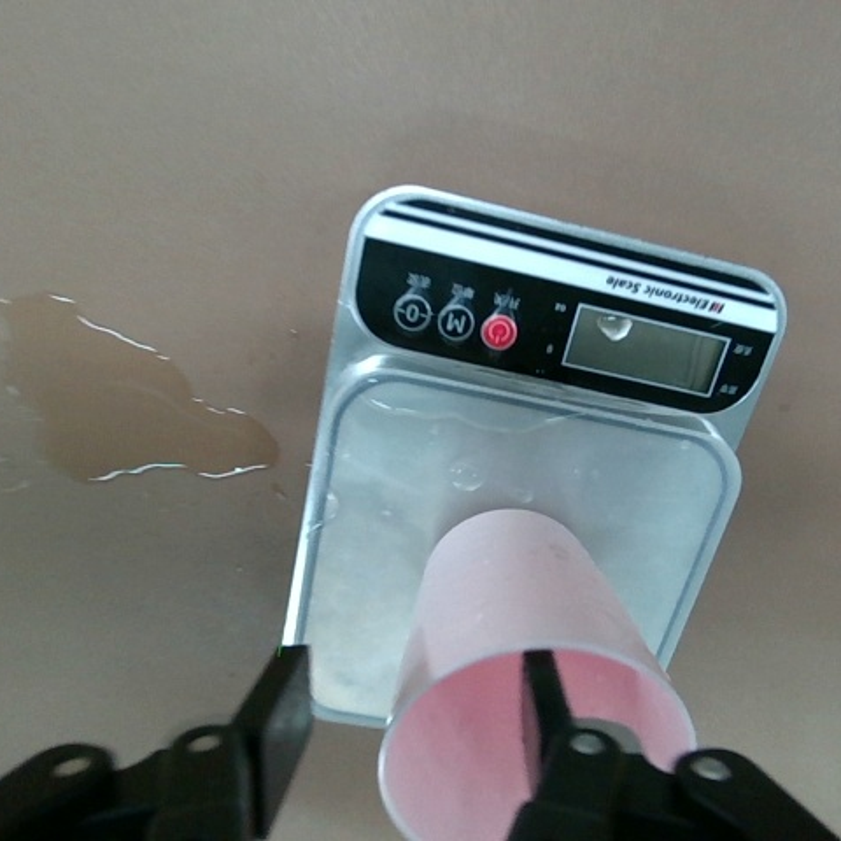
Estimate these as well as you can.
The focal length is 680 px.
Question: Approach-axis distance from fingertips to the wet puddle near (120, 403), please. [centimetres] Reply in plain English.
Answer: The forward offset of the wet puddle near (120, 403) from the gripper's fingertips along the gripper's axis is 9.2 centimetres.

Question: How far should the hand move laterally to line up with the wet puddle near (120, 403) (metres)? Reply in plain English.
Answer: To be in line with the wet puddle near (120, 403), the fingertips should slide 0.115 metres left.

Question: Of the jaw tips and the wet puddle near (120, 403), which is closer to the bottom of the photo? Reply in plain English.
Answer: The jaw tips are closer to the bottom edge than the wet puddle near (120, 403).

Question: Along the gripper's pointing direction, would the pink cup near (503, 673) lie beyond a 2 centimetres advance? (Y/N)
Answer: Y

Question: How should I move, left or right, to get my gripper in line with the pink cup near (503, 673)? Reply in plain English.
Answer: To center on the pink cup near (503, 673), the arm must translate right.

